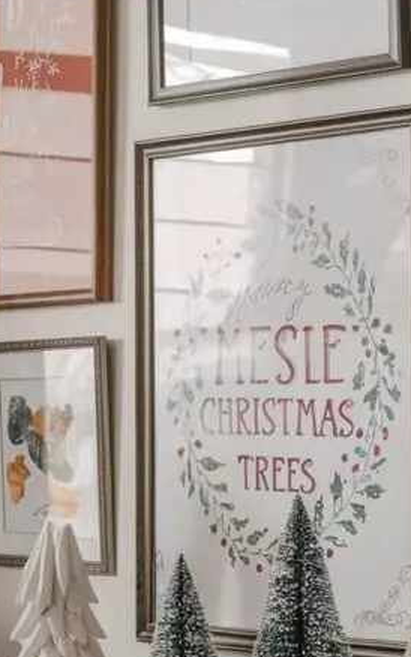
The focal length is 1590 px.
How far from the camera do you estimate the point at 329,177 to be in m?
2.04

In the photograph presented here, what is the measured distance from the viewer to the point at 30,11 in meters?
2.44

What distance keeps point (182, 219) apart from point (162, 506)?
398 mm

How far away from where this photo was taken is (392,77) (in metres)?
2.02

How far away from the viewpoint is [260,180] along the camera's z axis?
83.5 inches

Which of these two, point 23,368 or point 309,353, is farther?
point 23,368

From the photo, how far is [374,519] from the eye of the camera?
197 cm

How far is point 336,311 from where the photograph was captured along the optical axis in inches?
80.0

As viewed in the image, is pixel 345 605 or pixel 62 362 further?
pixel 62 362

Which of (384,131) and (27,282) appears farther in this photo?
(27,282)

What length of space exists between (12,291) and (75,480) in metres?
0.31

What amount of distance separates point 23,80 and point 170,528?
0.74 metres

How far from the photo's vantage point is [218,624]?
2.13m

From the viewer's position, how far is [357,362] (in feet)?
6.58

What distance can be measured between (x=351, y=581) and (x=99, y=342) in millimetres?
548

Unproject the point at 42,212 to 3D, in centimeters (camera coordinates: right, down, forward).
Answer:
(-24, -17, 241)

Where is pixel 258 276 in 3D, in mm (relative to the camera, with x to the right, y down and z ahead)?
(71, -69, 2117)

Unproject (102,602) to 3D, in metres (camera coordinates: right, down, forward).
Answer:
(-0.15, 0.39, 2.29)

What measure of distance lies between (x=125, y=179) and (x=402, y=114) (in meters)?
0.50

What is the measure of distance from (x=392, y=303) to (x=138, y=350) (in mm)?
435

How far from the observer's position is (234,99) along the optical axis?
219 cm
